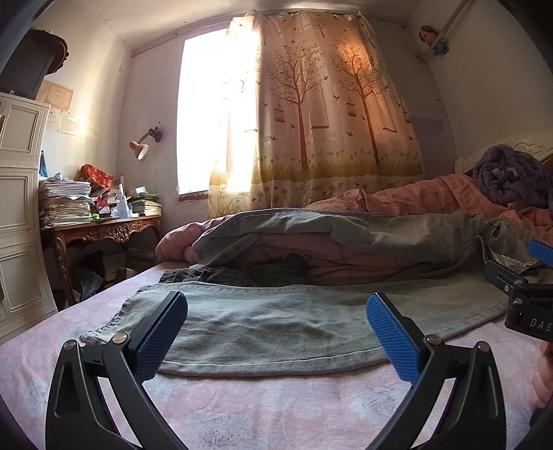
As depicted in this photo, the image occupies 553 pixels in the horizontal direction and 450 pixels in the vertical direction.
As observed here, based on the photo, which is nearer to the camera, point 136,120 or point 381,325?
point 381,325

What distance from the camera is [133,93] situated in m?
1.336

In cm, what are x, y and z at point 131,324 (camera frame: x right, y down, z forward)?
(-23.4, 15.1, 26.2)

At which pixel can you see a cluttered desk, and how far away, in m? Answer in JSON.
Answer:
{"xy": [104, 225], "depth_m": 0.822}

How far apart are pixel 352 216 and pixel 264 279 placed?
0.915 feet

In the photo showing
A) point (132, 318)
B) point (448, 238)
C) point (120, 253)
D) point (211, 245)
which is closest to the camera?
point (132, 318)

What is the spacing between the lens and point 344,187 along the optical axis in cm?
124.7

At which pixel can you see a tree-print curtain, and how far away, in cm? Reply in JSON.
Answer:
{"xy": [328, 114], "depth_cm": 119.2}

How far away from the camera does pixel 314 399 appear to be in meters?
0.148

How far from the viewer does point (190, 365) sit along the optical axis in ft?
0.652

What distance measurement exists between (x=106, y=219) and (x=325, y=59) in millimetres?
1699

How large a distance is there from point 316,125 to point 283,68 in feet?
1.981

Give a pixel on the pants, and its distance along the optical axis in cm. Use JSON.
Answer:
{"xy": [277, 325], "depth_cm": 25.9}

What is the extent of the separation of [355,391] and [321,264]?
1.121 feet

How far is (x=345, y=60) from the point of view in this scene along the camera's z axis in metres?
1.114

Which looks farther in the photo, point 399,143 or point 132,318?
point 399,143

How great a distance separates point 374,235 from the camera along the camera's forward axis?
16.92 inches

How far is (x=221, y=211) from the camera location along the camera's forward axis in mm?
1337

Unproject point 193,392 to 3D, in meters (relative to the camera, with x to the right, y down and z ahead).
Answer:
(-0.085, 0.166, 0.160)

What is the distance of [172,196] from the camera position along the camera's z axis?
1396 millimetres
